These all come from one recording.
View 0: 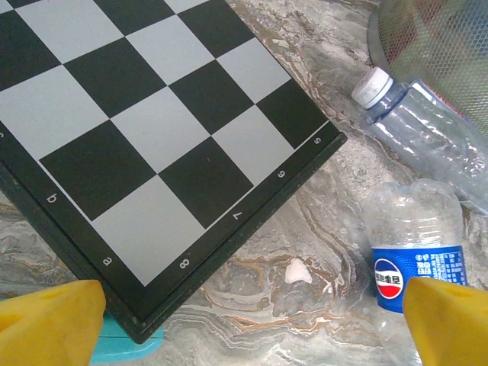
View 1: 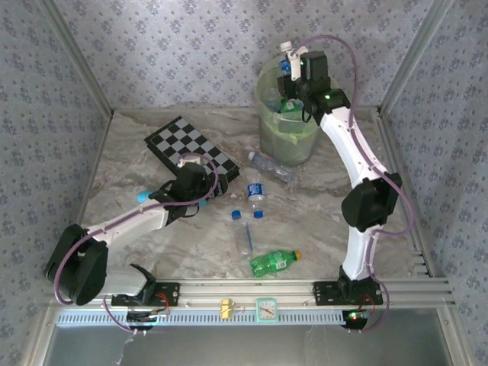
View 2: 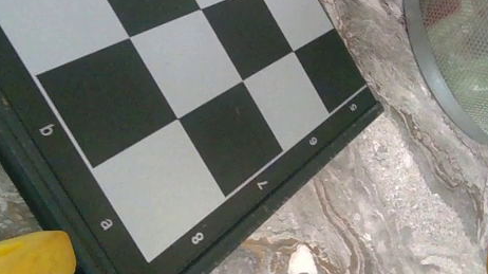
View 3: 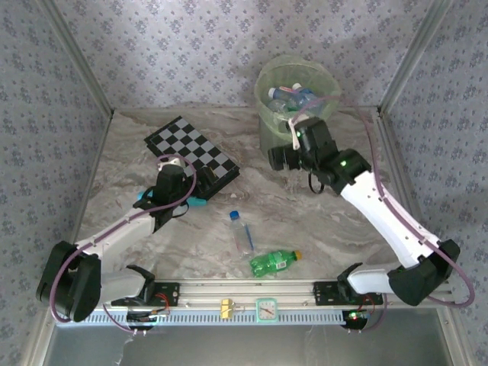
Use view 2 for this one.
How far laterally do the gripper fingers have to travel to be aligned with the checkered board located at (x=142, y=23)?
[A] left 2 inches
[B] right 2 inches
A
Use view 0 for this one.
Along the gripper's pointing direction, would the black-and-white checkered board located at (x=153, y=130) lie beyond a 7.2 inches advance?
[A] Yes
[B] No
B
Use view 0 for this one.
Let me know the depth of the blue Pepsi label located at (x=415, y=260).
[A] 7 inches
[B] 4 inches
A
